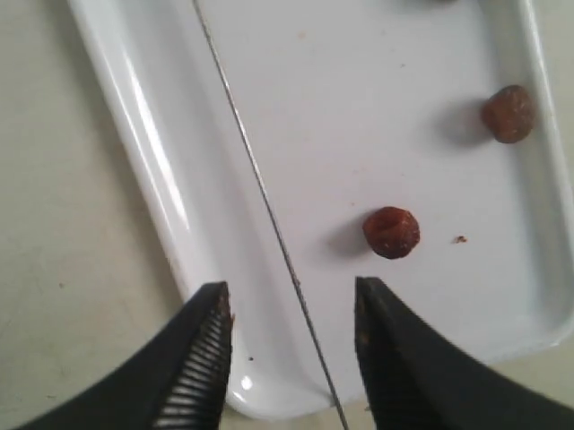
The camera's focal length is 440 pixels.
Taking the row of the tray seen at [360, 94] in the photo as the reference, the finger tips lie below it.
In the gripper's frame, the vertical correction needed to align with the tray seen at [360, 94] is 0.043 m up.
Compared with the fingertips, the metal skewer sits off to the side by 0.004 m right.
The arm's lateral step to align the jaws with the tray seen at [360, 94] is 0.033 m right.
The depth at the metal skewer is 0.223 m.
